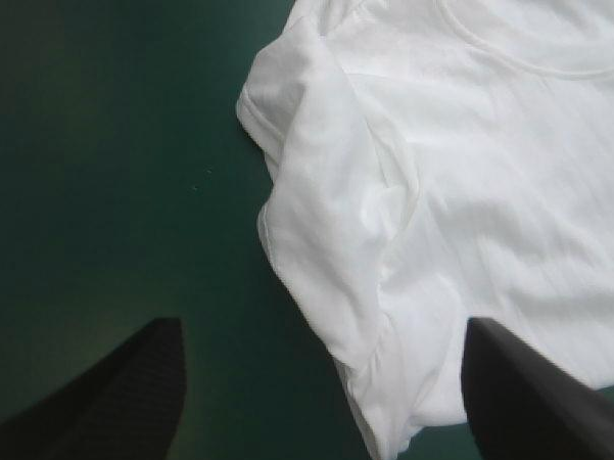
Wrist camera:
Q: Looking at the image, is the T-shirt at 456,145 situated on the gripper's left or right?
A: For the T-shirt at 456,145, it's right.
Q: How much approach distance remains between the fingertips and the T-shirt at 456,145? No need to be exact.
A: 20 cm ahead.
